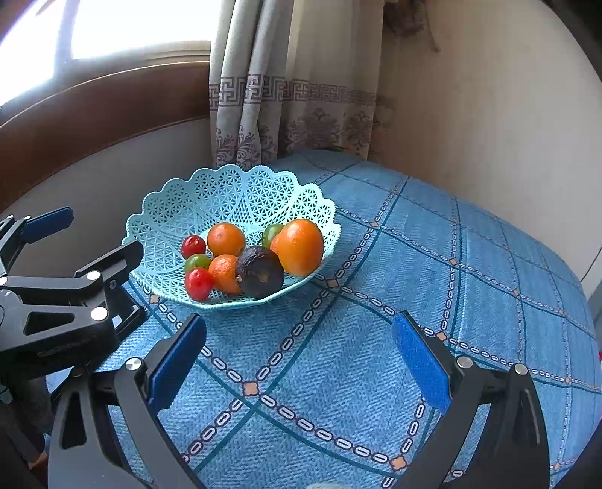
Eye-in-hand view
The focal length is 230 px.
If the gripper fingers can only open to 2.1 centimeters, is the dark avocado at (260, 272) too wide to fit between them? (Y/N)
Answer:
Y
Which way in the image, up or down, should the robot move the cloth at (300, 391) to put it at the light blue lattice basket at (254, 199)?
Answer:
up
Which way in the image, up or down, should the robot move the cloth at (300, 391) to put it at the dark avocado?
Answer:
up
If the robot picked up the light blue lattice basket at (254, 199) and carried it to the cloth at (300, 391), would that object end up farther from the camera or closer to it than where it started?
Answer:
closer
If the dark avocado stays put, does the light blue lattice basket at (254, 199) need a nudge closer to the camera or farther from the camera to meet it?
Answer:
closer
